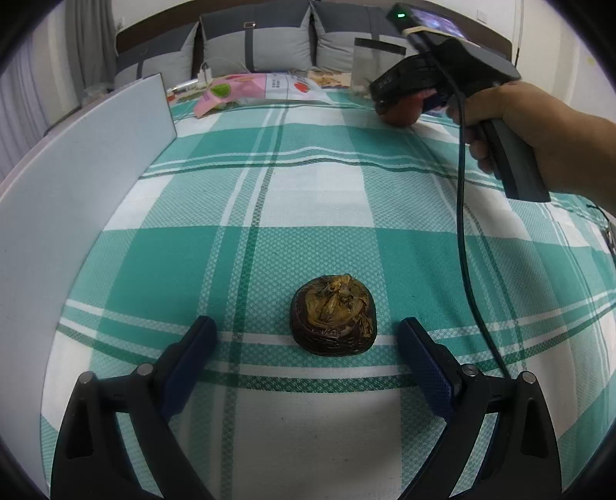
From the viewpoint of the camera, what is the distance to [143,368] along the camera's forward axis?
64mm

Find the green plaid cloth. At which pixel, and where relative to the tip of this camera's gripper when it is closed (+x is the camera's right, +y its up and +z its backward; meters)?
(308, 192), offset (0.003, 0.081, -0.045)

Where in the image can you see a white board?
(77, 185)

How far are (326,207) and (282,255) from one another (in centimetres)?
5.0

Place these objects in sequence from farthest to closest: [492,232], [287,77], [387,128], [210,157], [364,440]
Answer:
[287,77] > [387,128] > [210,157] > [492,232] > [364,440]

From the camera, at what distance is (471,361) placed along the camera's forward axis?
3.78 inches

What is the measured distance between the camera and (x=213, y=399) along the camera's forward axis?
0.091 metres

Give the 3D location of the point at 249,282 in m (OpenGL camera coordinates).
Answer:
(-0.031, -0.016, -0.129)

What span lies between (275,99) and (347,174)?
220mm

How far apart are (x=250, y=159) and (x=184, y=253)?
0.382 feet

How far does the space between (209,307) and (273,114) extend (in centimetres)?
28.0

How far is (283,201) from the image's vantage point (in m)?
0.169

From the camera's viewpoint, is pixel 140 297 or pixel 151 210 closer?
pixel 140 297

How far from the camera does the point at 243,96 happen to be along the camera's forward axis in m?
0.300

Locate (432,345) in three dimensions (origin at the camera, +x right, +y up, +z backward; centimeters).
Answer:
(5.1, -3.6, -8.0)

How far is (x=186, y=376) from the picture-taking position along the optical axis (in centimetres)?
7.4

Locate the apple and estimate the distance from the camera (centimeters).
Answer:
[399, 114], 24.2 centimeters

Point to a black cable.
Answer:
[461, 231]

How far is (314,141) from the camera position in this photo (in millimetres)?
230

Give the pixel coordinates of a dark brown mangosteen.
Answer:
[333,316]

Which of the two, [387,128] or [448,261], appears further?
[387,128]

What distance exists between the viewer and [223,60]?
793mm
